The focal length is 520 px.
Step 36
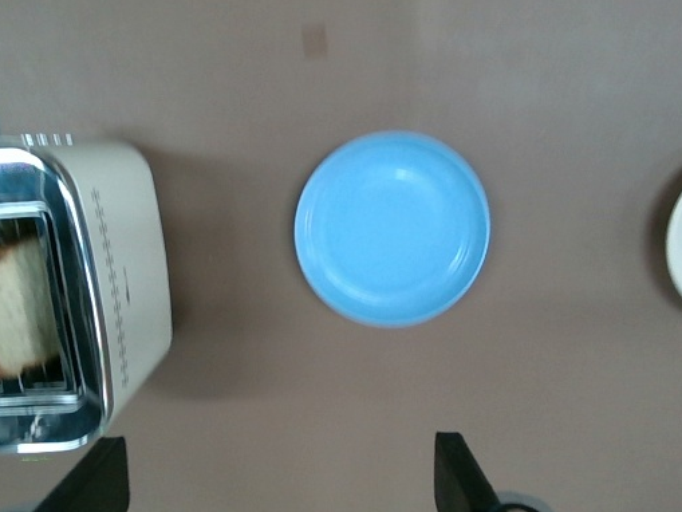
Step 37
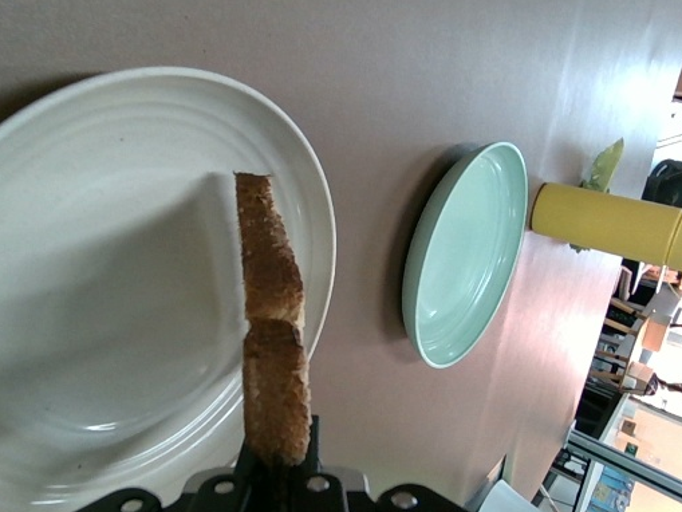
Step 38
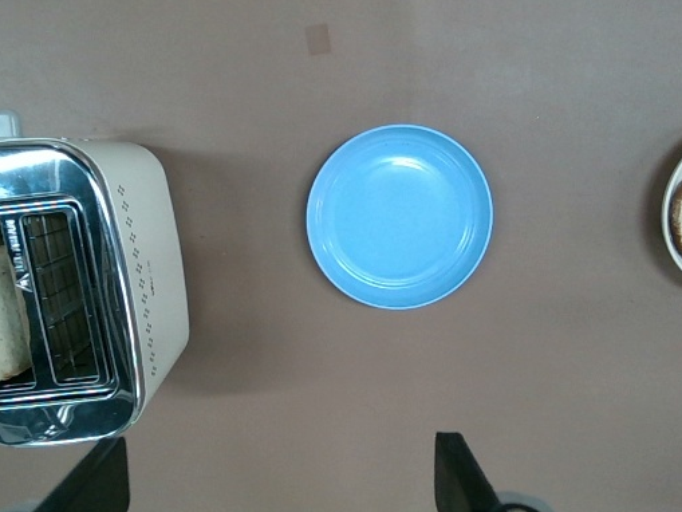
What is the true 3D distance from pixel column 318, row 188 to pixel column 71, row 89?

28.1 centimetres

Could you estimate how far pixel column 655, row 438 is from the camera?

65.1 centimetres

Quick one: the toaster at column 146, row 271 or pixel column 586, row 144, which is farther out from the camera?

pixel column 586, row 144

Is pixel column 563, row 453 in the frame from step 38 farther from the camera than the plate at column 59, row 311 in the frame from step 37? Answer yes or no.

yes

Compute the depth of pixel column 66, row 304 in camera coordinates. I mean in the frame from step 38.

41.6 centimetres

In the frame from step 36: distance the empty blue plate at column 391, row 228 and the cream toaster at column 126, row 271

26.4 centimetres

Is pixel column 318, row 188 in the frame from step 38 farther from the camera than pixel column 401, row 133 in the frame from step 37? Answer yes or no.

yes

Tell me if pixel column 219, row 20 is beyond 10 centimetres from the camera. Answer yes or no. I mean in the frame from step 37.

yes

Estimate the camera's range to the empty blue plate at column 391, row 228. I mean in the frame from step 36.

54.6 centimetres

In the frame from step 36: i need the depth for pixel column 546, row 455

61.8 centimetres

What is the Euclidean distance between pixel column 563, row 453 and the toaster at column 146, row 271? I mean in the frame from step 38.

53.8 centimetres

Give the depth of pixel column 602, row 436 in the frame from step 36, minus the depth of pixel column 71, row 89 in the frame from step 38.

8.3 centimetres

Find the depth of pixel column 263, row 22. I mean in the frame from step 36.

50.6 centimetres

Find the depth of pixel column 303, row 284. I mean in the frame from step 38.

58.8 centimetres

